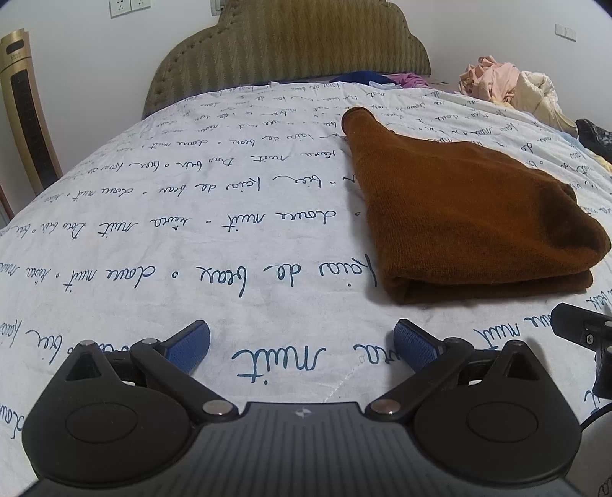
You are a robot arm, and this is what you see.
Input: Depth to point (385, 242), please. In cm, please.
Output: about 17.2 centimeters
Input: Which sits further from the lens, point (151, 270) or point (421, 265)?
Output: point (151, 270)
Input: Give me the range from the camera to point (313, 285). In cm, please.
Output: about 17.9 centimeters
